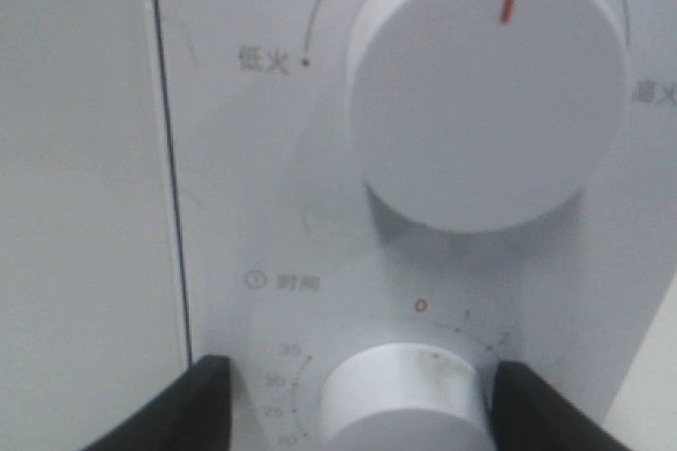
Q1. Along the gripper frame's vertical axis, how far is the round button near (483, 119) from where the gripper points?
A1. In the tool frame, the up-or-down offset from the tool line to the round button near (483, 119) is 6.1 centimeters up.

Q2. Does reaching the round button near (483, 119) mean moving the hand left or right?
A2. Compared with the jaws, the round button near (483, 119) is off to the right.

